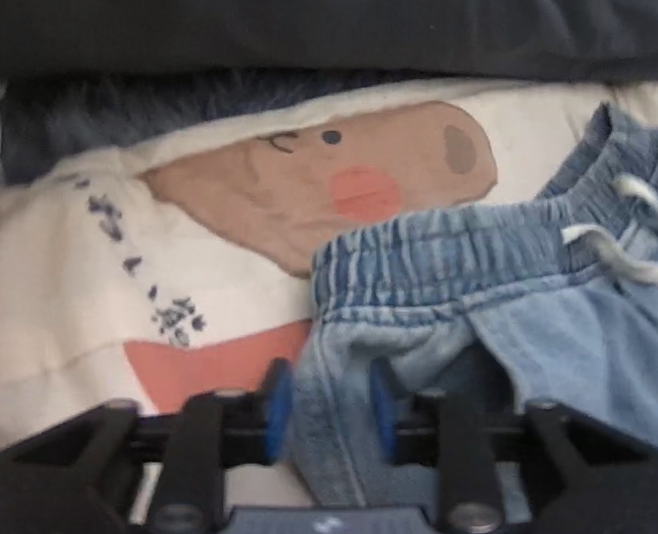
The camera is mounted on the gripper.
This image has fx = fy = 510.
Which is closer to the camera if you compare the point at (x=237, y=225) and the point at (x=237, y=75)? Answer: The point at (x=237, y=225) is closest.
depth from camera for the point at (x=74, y=173)
No need to be exact. Answer: I'd estimate 18 cm.
Checking: how far is the point at (x=554, y=454) from my camera right now? No need to be exact. Answer: Roughly 7 cm from the viewpoint.
please estimate depth for the point at (x=107, y=15)
No need to be exact. Answer: Maybe 18 cm.
Roughly how far is the point at (x=237, y=75) from the point at (x=554, y=454) in the actual scene? No need to be exact. Answer: Roughly 23 cm.
What is the Euclidean distance between the point at (x=587, y=73) and the point at (x=107, y=15)? No need to be exact. Answer: I get 30 cm.
